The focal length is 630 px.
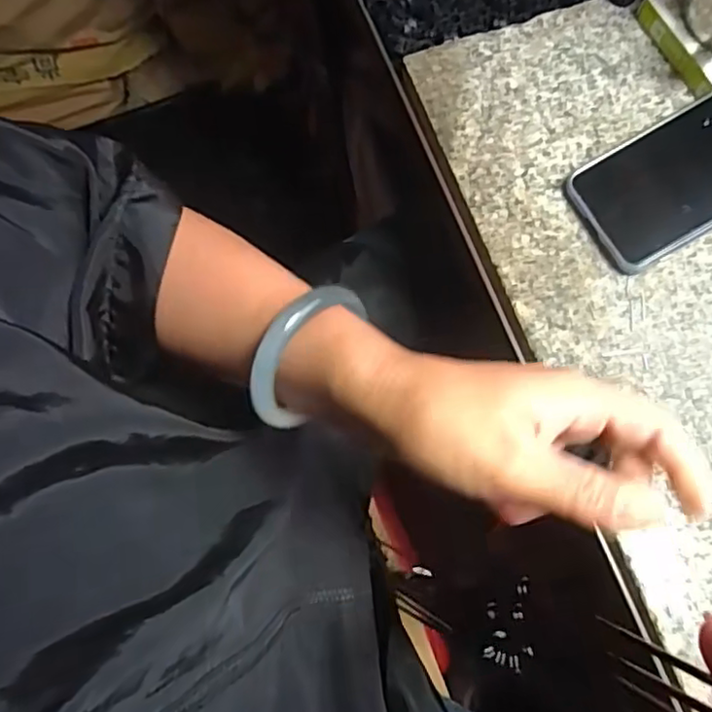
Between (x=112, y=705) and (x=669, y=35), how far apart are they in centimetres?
46.5

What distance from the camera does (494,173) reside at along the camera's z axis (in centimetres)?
39.3

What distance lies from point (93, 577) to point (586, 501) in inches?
7.26

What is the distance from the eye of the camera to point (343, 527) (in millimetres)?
421

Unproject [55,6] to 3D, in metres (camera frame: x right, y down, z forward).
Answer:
(-0.489, -0.579, 1.092)

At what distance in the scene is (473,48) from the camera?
419mm

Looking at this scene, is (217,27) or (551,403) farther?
(217,27)

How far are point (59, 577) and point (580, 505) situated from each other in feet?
0.61

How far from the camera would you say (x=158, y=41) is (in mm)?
1275

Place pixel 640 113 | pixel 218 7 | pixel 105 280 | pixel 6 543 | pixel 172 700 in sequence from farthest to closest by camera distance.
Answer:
1. pixel 218 7
2. pixel 640 113
3. pixel 105 280
4. pixel 172 700
5. pixel 6 543

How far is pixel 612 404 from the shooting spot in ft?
0.77

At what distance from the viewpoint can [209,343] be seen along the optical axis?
308 millimetres

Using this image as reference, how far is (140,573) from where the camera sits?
273 millimetres

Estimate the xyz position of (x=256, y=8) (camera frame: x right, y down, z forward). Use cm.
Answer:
(-17.2, -61.9, 113.4)

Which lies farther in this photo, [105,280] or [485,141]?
[485,141]

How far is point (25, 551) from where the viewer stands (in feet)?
0.75

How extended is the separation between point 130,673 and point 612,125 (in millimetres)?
394

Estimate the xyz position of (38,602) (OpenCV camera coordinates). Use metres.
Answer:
(-0.105, 0.083, 0.228)

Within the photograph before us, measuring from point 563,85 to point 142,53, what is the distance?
3.541ft

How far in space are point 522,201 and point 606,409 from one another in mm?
193

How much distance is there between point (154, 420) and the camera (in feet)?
0.92

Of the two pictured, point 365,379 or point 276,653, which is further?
point 276,653

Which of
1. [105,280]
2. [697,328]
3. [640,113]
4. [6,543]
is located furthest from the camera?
[640,113]
